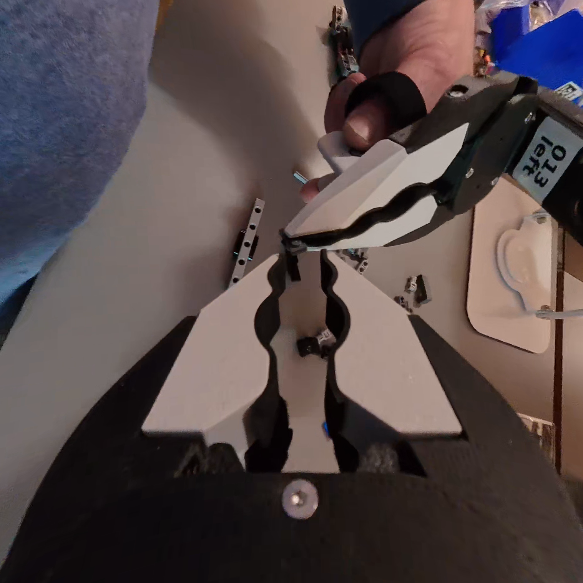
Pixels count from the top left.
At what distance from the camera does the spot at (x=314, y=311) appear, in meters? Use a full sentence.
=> The range from the camera to the spot at (x=314, y=311) is 0.283 meters.
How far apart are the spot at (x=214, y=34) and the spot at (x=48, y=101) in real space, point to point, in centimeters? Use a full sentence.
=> Taking depth into account, the spot at (x=214, y=34) and the spot at (x=48, y=101) are 23.2 centimeters apart.
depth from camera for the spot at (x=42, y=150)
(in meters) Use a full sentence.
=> The camera sees the spot at (x=42, y=150) at a depth of 0.121 meters.
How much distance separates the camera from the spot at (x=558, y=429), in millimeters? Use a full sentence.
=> In this image, the depth of the spot at (x=558, y=429) is roughly 406 millimeters.
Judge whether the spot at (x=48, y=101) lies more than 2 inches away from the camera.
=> Yes
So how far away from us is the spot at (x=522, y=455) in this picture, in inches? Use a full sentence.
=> The spot at (x=522, y=455) has a depth from the camera of 2.3 inches.
